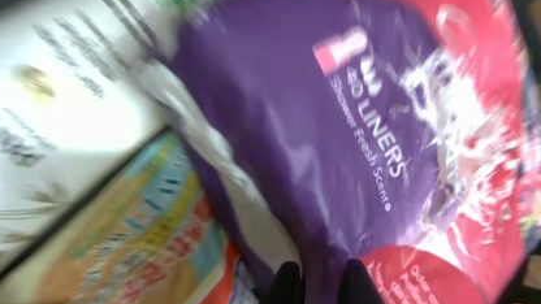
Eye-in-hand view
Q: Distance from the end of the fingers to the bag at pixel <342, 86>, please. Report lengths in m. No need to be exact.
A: About 0.05 m
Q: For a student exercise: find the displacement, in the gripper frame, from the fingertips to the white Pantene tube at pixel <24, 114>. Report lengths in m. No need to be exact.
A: 0.08 m left, 0.02 m up and 0.04 m forward
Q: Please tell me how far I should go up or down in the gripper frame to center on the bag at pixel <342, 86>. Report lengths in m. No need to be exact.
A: 0.04 m up
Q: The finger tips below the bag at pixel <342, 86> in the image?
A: Yes
